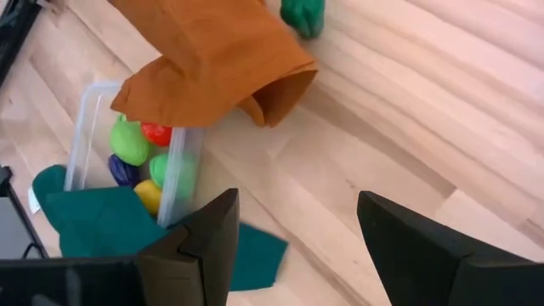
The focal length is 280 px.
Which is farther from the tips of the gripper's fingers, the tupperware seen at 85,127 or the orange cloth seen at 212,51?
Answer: The tupperware.
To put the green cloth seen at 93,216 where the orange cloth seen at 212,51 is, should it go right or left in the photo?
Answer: Right.
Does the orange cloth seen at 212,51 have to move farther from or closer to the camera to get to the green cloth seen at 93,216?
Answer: Farther.
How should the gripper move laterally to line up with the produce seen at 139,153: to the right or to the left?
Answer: Left.
